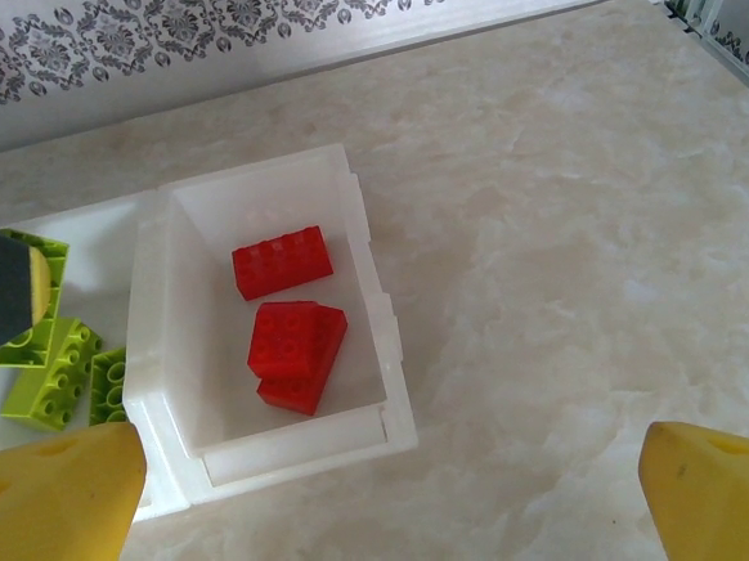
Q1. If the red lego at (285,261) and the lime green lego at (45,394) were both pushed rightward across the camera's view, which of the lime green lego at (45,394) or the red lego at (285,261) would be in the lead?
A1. The red lego

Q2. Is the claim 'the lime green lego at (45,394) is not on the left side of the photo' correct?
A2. No

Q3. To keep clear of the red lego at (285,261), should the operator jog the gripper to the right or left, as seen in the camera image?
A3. Right

